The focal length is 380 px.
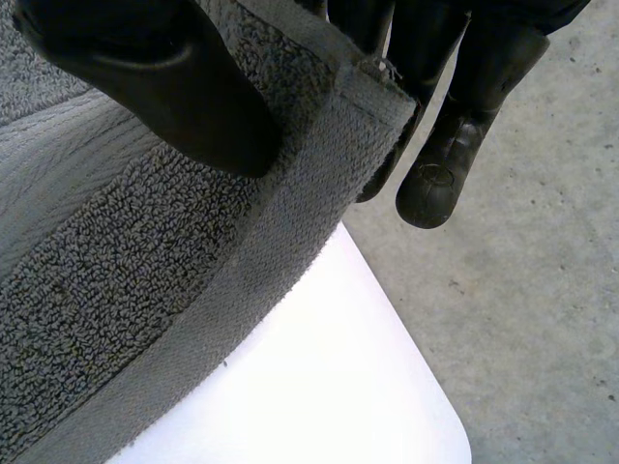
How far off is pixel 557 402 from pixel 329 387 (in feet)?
1.272

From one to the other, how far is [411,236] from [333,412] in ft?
1.054

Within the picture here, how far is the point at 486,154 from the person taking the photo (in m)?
0.545

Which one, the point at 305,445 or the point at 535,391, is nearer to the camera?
the point at 305,445

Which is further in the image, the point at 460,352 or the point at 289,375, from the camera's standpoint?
the point at 460,352

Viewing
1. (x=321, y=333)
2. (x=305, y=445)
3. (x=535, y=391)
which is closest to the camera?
(x=305, y=445)

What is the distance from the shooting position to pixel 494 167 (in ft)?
1.779

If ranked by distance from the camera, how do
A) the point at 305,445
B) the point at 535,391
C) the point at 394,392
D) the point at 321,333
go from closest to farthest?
the point at 305,445, the point at 321,333, the point at 394,392, the point at 535,391

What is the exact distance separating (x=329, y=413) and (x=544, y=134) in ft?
1.478

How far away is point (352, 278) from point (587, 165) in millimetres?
347

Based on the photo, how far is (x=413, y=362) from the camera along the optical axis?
58.8 cm

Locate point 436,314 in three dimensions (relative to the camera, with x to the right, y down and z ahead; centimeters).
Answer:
(21.0, 13.8, 61.1)

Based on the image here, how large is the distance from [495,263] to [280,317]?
35.4 centimetres

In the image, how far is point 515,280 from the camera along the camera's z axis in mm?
552

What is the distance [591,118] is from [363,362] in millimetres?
427

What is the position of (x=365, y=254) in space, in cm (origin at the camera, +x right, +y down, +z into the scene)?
(10.0, 4.4, 64.7)

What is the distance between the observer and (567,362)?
0.537 m

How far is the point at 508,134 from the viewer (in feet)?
1.734

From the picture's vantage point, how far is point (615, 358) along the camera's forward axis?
0.511m

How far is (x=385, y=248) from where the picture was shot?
0.633 metres

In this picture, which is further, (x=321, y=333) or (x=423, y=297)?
(x=423, y=297)

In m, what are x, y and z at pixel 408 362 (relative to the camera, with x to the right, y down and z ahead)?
(0.155, 0.203, 0.573)

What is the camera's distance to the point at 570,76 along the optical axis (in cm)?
48.8
